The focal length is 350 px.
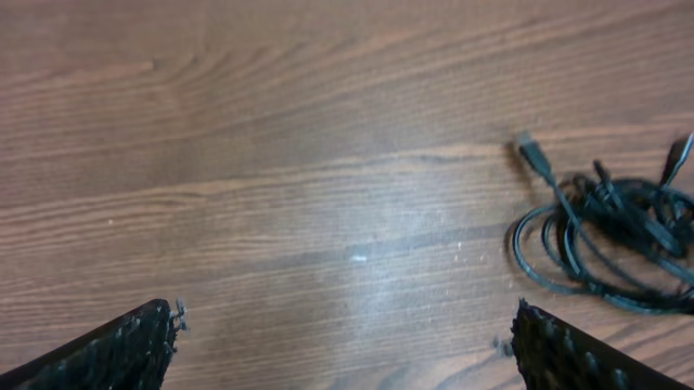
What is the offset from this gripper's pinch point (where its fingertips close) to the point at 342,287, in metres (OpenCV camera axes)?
(-0.004, 0.035, 0.169)

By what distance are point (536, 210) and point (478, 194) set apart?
0.144 ft

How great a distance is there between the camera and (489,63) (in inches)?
12.74

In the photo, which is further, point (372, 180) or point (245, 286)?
point (372, 180)

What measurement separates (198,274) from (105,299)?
0.069 metres

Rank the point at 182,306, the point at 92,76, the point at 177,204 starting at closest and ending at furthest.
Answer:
the point at 182,306, the point at 177,204, the point at 92,76

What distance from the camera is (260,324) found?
0.839ft

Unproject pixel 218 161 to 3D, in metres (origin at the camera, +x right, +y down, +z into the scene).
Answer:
(-0.106, -0.027, 0.289)

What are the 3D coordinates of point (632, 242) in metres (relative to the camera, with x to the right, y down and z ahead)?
(0.209, 0.034, 0.256)

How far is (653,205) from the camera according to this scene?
27.5cm

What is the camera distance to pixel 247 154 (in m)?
0.291

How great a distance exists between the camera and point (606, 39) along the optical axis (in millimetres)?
336

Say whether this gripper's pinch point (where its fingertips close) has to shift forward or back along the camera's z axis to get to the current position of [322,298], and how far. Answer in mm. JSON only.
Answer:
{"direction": "forward", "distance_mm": 167}

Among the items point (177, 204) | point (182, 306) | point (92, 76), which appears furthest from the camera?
point (92, 76)

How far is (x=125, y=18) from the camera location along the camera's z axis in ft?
1.066

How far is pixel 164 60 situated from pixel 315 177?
0.177 metres

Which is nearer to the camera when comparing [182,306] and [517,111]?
[182,306]

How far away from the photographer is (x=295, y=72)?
0.314m

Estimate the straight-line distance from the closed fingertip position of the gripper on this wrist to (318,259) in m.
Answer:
0.176

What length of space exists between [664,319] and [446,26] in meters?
0.302

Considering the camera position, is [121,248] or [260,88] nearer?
[121,248]

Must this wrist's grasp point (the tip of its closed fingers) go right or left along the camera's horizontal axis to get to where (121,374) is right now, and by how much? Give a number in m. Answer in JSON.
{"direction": "left", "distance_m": 0.048}

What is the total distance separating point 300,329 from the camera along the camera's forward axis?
0.255 meters

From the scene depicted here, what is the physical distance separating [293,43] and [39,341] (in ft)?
1.003

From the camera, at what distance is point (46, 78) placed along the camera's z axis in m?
0.306

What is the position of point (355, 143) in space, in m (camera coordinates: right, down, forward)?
(0.006, -0.044, 0.297)

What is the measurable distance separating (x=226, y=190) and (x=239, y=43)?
0.140 metres
